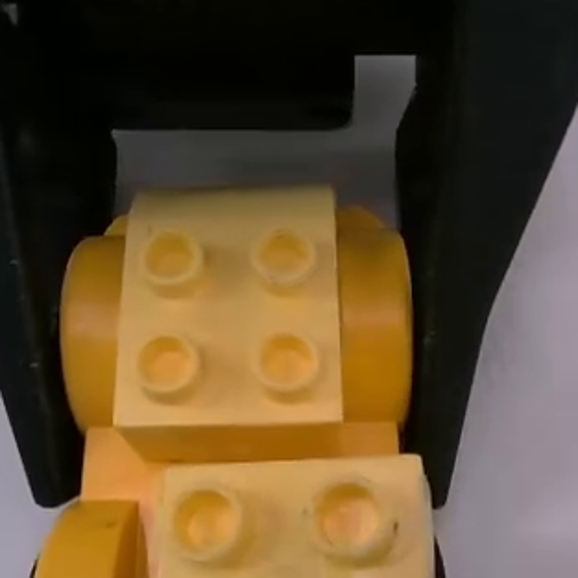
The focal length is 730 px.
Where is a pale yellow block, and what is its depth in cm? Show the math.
Position in the image: (229, 366)
Endpoints: (118, 327), (338, 321)
Size in pixels = √((338 - 118)² + (327 - 321)²) = 220 px
Physical size ≈ 2.9 cm
Depth = focal length × physical size / size in pixels = 730 × 2.9 / 220 = 9.6 cm
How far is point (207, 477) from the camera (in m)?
0.088
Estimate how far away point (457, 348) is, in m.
0.106
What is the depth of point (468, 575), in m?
0.129
